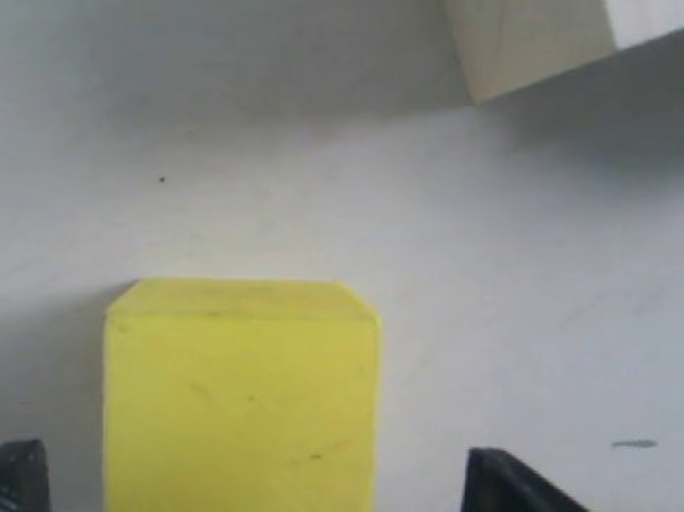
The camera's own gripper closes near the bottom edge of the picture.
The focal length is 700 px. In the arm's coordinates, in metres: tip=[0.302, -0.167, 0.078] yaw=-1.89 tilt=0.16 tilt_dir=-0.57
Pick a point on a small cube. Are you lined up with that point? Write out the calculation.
Small cube: pixel (243, 383)
Spot straight below the gripper: (258, 446)
Offset right in the image ≈ -0.003 m
Offset up in the image ≈ 0.013 m
Image right, in the arm's axes = (cos(yaw), sin(yaw)) = (cos(-1.89), sin(-1.89)) = (-0.314, -0.949)
Image up, in the arm's axes = (-sin(yaw), cos(yaw)) = (0.949, -0.314)
Move = offset right * image right + offset up * image up = -0.003 * (-0.314, -0.949) + 0.013 * (0.949, -0.314) = (0.013, -0.001) m
New position = tip + move = (0.302, -0.167) + (0.013, -0.001) = (0.315, -0.168) m
Distance to move = sqrt(0.013^2 + (-0.001)^2) = 0.013 m
Lined up (within 0.02 m)? 0.013 < 0.02, so yes
